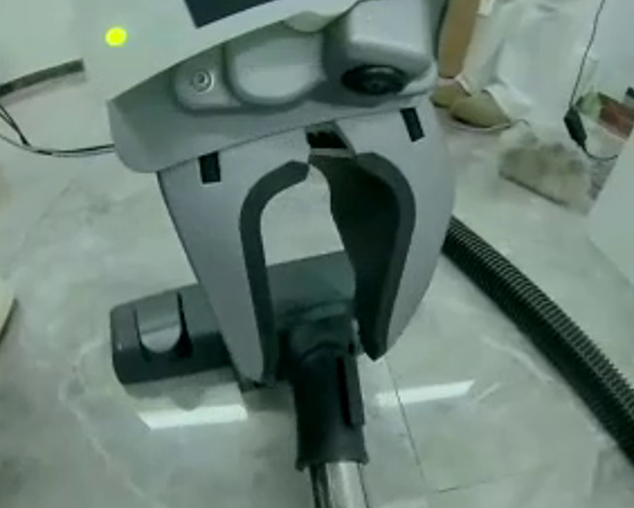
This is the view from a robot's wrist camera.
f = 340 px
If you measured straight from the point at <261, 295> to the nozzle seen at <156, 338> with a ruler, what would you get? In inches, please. about 4.7 inches
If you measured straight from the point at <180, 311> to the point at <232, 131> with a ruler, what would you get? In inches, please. about 5.8 inches
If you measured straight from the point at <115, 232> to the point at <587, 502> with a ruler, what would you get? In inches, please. about 20.5 inches
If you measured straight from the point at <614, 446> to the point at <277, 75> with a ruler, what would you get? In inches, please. about 12.9 inches
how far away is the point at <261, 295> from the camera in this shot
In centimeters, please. about 12.6 centimeters
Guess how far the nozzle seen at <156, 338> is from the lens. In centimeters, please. about 20.3 centimeters
